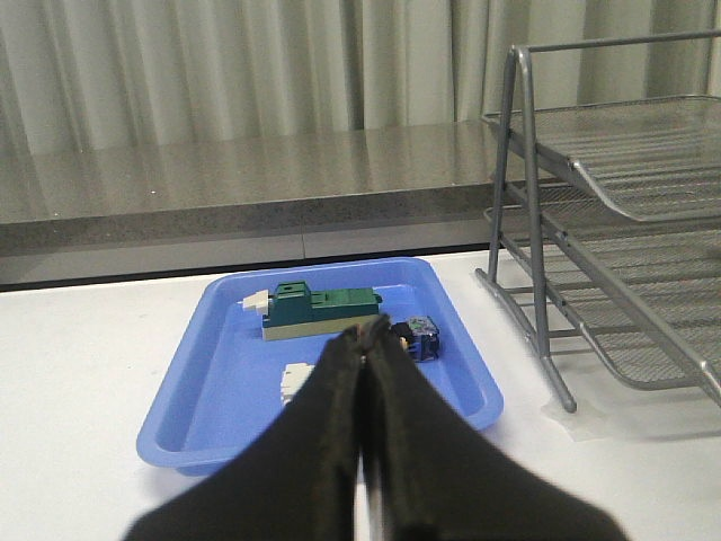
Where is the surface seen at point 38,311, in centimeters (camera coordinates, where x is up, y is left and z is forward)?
(-7.9, 38.8, 67.1)

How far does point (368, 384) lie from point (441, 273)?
0.594m

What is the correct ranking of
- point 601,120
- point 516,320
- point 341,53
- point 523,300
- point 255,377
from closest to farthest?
point 255,377, point 516,320, point 523,300, point 601,120, point 341,53

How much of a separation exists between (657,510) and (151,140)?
1.221 metres

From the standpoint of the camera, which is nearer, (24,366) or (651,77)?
(24,366)

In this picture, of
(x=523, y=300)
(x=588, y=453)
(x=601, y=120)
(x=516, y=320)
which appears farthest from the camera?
(x=601, y=120)

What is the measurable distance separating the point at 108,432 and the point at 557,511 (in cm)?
46.2

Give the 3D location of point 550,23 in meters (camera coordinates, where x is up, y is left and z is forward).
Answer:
(0.498, -0.423, 1.246)

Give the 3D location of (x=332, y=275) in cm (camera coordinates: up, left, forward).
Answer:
(-3.6, 3.4, 65.4)

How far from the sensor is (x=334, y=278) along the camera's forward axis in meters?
0.655

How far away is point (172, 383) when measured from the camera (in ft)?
1.479

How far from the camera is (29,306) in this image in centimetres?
69.1

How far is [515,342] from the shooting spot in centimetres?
52.8

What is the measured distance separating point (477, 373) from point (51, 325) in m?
0.489

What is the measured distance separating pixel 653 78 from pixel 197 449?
1.289 m

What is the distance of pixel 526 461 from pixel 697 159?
12.38 inches

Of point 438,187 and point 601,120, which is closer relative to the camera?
point 601,120

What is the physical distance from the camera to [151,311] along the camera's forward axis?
648 millimetres

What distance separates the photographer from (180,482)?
38.6 centimetres

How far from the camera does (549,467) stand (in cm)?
37.7

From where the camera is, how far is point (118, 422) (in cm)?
45.8

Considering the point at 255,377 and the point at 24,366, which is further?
the point at 24,366

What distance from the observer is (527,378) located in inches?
18.59
